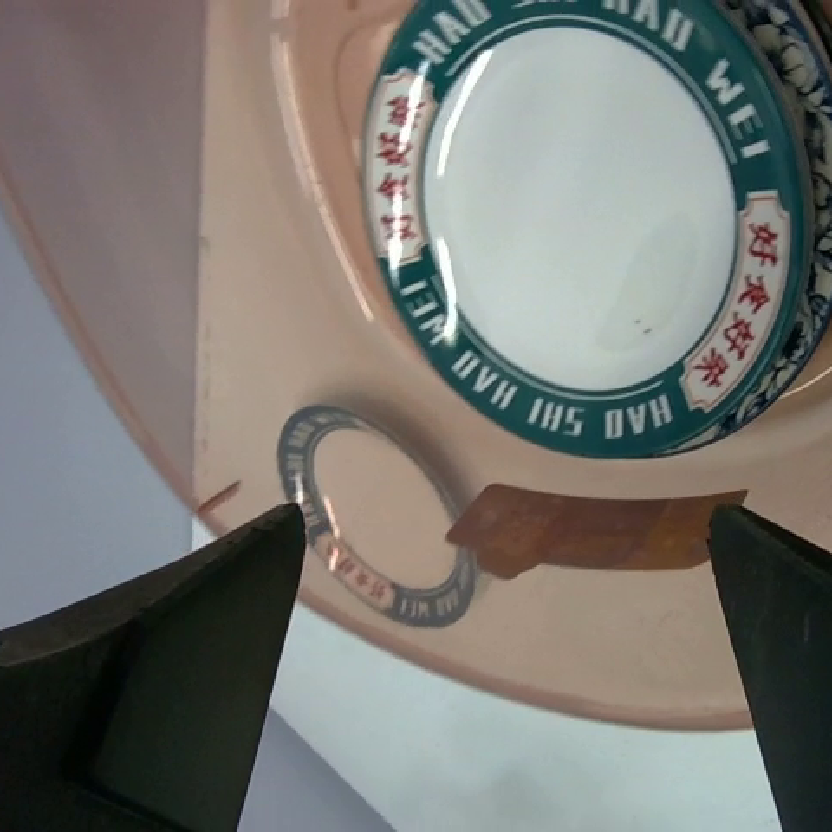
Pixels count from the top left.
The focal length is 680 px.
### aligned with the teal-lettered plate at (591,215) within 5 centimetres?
yes

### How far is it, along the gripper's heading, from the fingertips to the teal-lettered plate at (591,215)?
roughly 15.1 centimetres

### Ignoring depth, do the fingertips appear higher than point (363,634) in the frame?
yes

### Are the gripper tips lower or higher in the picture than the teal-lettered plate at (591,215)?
lower

